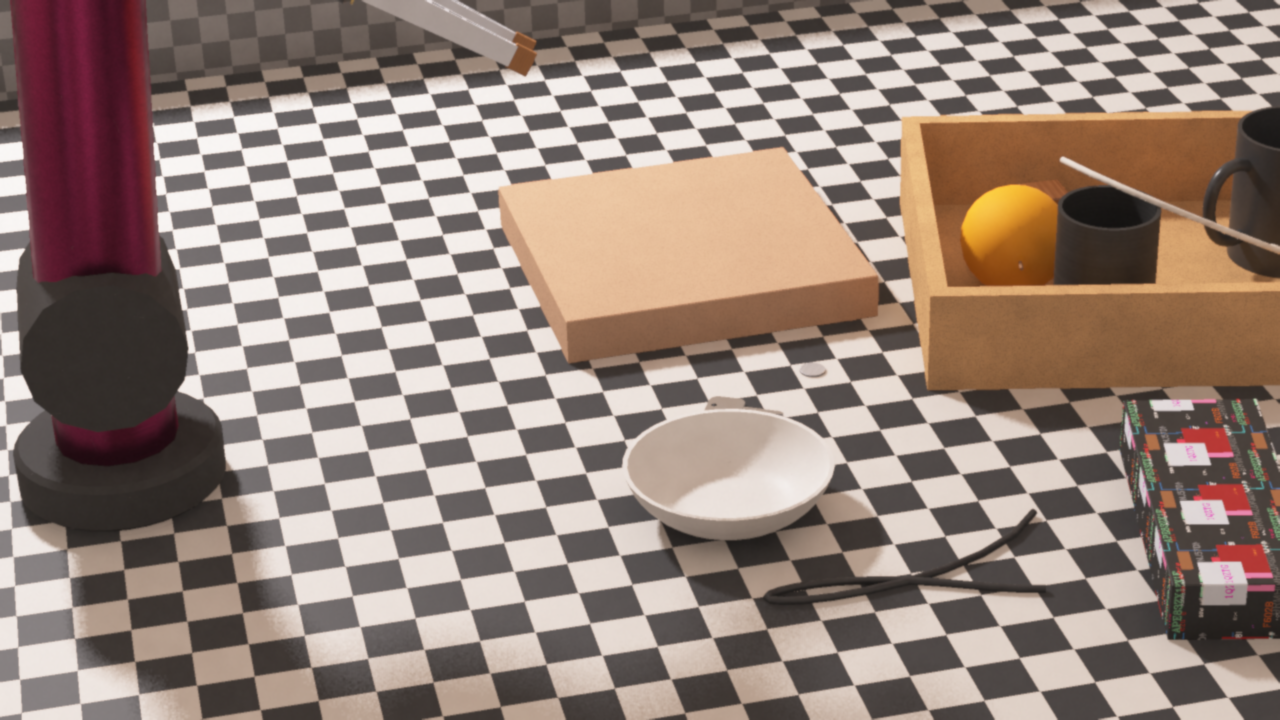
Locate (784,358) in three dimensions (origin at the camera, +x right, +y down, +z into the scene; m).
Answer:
(0.104, -0.001, 1.935)

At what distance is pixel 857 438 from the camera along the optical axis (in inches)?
72.28

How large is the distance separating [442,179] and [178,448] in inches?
19.61

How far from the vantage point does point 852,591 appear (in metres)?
1.67

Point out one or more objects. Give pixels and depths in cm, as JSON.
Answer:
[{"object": "coin", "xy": [812, 370], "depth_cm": 191.5}]

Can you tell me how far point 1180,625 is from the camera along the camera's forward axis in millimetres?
1616

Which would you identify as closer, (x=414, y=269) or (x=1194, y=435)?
(x=1194, y=435)

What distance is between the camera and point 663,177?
2.12 m

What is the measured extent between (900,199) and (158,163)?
0.62 metres

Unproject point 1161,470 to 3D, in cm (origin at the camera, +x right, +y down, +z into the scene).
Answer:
(33.3, 7.0, 171.3)

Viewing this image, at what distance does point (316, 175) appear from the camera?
222.4 cm

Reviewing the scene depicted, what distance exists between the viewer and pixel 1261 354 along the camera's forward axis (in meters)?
1.87

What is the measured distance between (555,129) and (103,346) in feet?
2.21

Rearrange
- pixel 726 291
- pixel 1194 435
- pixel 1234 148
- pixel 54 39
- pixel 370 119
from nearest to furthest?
1. pixel 54 39
2. pixel 1194 435
3. pixel 726 291
4. pixel 1234 148
5. pixel 370 119

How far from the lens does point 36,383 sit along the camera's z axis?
170.4 centimetres

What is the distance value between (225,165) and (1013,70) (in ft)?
2.28

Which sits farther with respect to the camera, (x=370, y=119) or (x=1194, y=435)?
(x=370, y=119)

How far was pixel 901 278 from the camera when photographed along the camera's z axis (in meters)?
2.04
